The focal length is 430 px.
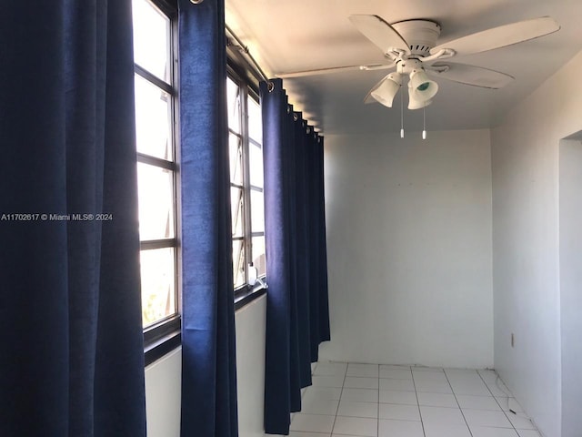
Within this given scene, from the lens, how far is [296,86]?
2.86 metres

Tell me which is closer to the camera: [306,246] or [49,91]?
[49,91]

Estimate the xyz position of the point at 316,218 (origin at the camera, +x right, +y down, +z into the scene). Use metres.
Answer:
(0.23, 0.00, 3.89)

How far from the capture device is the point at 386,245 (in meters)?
4.49

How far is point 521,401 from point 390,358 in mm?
1333

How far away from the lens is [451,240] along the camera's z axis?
4.38 meters

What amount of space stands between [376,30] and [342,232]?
312 centimetres

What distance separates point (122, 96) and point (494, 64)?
7.40 ft

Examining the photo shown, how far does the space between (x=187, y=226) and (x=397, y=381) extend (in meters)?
3.22

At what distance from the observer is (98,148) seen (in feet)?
2.89

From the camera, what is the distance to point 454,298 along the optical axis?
4.36 meters

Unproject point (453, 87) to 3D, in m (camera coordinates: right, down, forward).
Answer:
(1.11, -0.89, 2.95)

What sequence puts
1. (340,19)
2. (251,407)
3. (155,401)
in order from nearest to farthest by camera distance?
(155,401)
(340,19)
(251,407)

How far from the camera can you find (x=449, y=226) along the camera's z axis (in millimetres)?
4383

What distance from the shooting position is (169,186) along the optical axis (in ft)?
5.50

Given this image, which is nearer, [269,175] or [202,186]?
[202,186]

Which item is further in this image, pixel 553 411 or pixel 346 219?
pixel 346 219

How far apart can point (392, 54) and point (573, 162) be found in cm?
162

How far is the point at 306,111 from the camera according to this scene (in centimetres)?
352

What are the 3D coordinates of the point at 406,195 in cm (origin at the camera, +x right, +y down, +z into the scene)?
(118, -24, 446)

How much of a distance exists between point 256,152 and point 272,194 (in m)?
0.56

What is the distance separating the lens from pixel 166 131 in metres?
1.70

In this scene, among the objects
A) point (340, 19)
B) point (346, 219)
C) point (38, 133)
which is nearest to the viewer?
point (38, 133)
